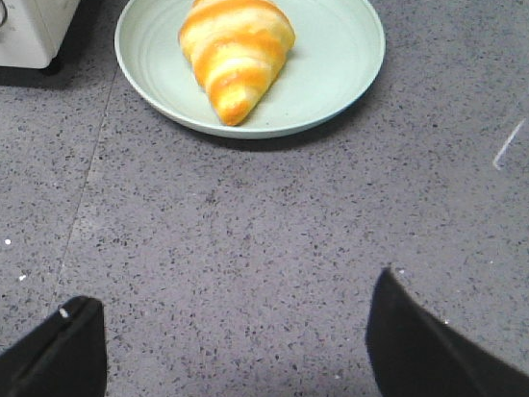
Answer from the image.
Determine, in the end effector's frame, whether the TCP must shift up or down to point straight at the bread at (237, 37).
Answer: up
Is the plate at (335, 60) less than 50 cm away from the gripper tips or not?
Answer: yep
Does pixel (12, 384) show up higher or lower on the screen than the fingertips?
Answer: lower
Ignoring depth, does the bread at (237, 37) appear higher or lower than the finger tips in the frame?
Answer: higher
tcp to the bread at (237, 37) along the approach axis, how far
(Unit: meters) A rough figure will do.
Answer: 0.24 m
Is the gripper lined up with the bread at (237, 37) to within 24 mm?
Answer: nope
